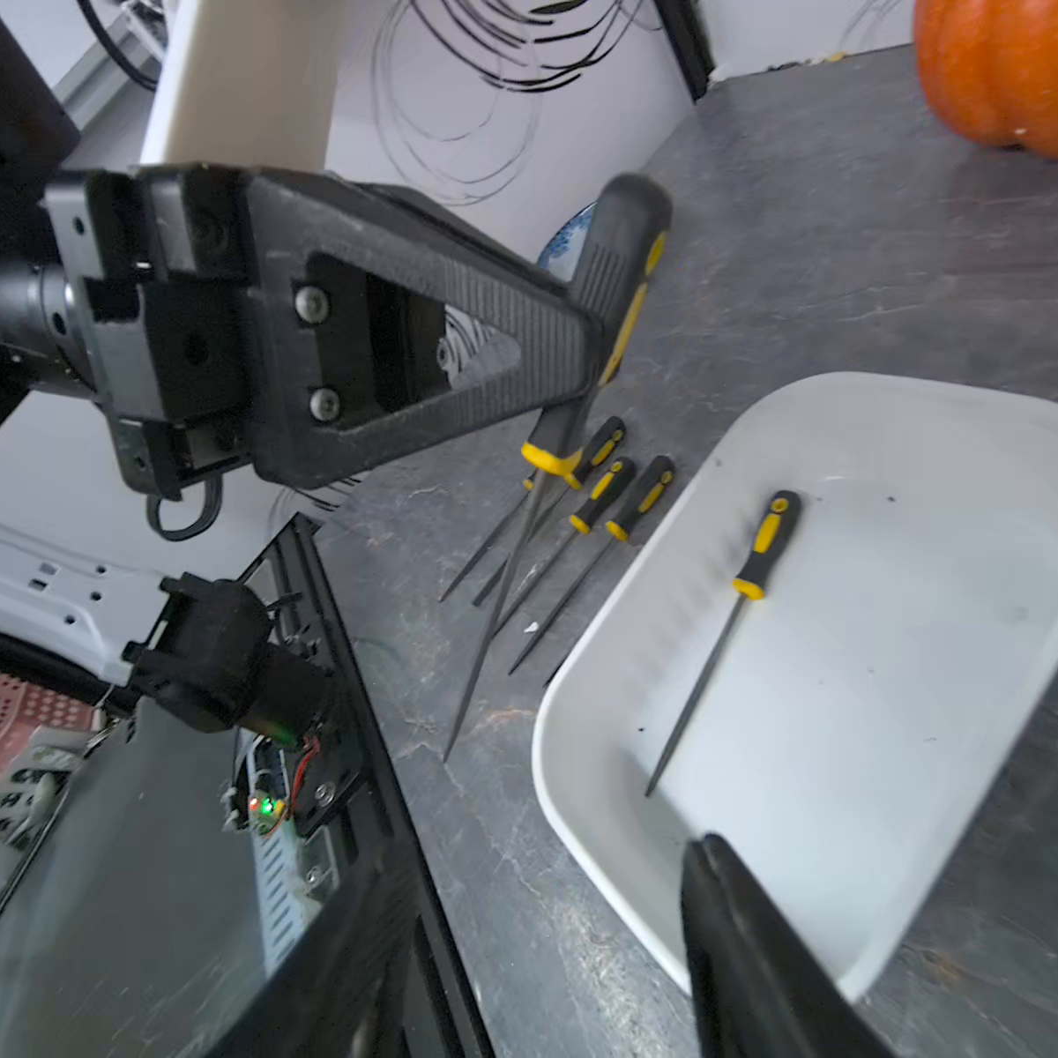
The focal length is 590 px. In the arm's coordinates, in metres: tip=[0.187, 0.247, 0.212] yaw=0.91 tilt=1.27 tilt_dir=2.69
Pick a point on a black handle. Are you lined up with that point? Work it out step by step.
Black handle: at (784, 509)
Spot straight below the gripper: (859, 1002)
Error right in the image ≈ 0.033 m (measured in the arm's xy plane; from this camera angle, the point appears left of the landing spot)
Error up in the image ≈ 0.199 m
Image right, in the arm's axes = (cos(yaw), sin(yaw)) = (cos(0.91), sin(0.91)) = (0.614, 0.790)
Image up, in the arm's axes = (-sin(yaw), cos(yaw)) = (-0.790, 0.614)
Move = error right × image right + error up × image up = 0.033 × (0.614, 0.790) + 0.199 × (-0.790, 0.614) = (-0.137, 0.148) m
Target = tip + move = (0.187, 0.247) + (-0.137, 0.148) = (0.050, 0.395) m
Distance to move = √((-0.137)² + 0.148²) = 0.202 m
Lined up (within 0.02 m)? 0.202 ≥ 0.02, so no
